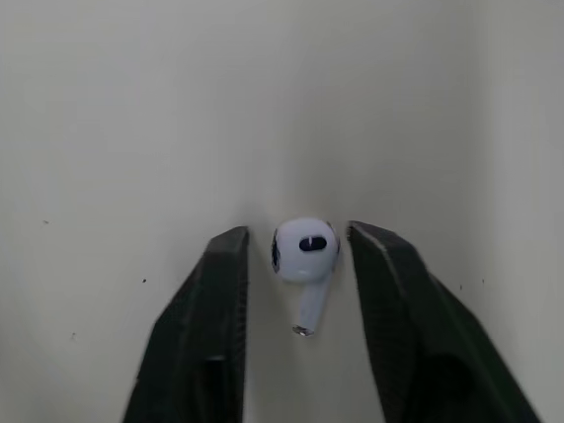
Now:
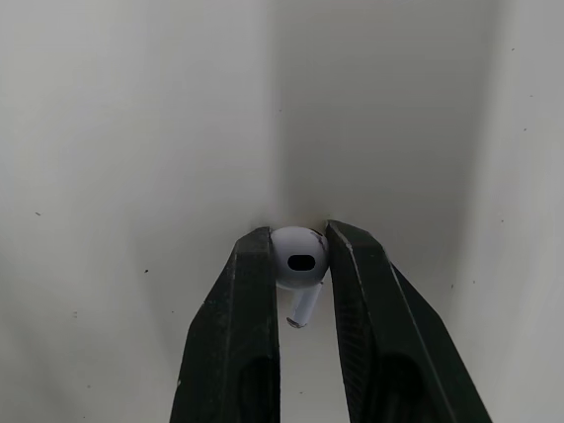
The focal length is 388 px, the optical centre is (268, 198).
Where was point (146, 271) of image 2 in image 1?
[143, 275]
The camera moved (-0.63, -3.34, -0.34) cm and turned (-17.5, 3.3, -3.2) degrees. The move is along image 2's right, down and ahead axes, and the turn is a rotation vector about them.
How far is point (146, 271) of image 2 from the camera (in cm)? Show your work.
Same point in image 1: (143, 275)
Lens distortion: small
With the camera's turn undone = (143, 275) rotated by (17.5, -3.3, 3.2) degrees = (118, 148)
Shift in y = 148 − 271 = -123 px
Pixels from centre = 148 − 198 = -50 px
Depth = (focal length × move down − pixels from centre × move ahead) / shift = (388 × (-3.34) − (-50) × (-0.34)) / (-123) = (-1295.92 − 17) / (-123) = -1312.92 / (-123) = 10.7 cm
